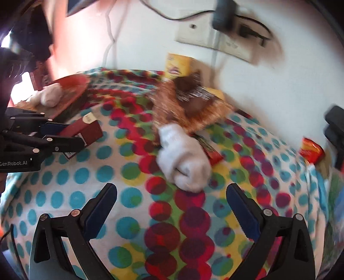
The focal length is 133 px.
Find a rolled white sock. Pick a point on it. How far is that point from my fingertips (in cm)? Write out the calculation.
Where the fingertips would meet: pixel (172, 182), depth: about 12.9 cm
Rolled white sock: pixel (182, 157), depth: about 12.3 cm
Ahead = object depth - fingertip depth = 12.3 - 12.9 = -0.6 cm
Right of the fingertips: about 0.9 cm
Down from the fingertips: about -2.6 cm
Total distance = sqrt(ahead^2 + right^2 + down^2) = sqrt((-0.6)^2 + 0.9^2 + (-2.6)^2) = 2.8 cm
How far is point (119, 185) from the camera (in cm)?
13.7
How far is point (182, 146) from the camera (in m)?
0.125
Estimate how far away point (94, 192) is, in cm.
12.6
